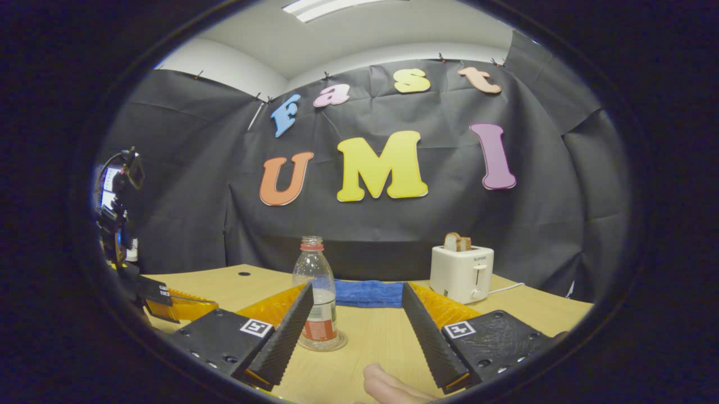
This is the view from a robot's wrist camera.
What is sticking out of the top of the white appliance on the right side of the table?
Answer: Slices of what looks like bread are sticking out of the top of the toaster.
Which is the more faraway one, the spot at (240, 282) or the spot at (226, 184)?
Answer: spot at (226, 184)
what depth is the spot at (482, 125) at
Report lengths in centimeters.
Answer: 52.0
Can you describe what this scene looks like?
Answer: A light wooden table holds several objects in front of black fabric hung as a backdrop, with colorful letters attached to the fabric. The view is through a round fisheye lens, and two dark gripper fingers with orange parts reach in from the lower left and right. Part of a person's hand is visible at the bottom.
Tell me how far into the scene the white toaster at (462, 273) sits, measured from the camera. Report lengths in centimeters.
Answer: 35.4
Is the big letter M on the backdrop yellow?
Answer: Yes, the big letter M is yellow.
